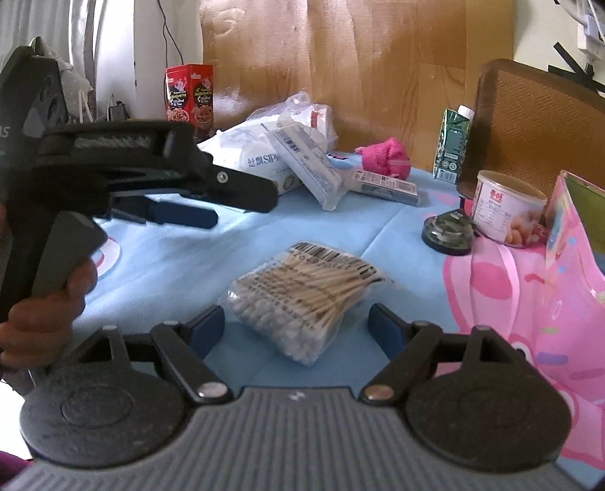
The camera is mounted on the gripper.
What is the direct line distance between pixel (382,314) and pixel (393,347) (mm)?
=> 17 mm
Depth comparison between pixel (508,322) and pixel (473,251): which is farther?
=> Pixel (473,251)
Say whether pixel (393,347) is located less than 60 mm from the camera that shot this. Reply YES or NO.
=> NO
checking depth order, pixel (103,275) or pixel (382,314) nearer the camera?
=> Pixel (382,314)
